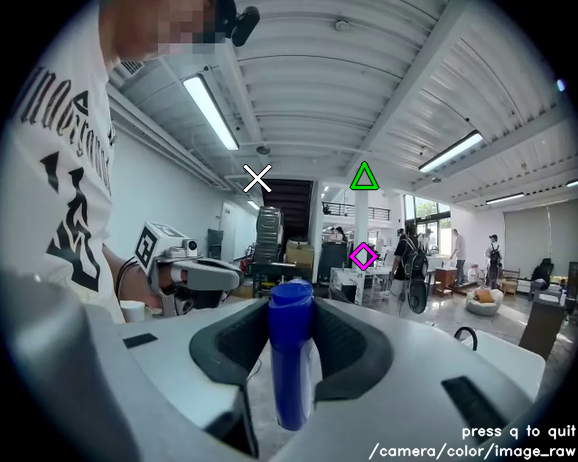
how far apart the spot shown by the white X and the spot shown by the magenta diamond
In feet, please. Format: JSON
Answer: {"result_ft": 9.5}
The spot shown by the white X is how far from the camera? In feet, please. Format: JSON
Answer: {"result_ft": 9.8}
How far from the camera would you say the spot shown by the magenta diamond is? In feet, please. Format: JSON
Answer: {"result_ft": 8.5}
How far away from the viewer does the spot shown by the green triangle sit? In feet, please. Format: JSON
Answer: {"result_ft": 9.0}
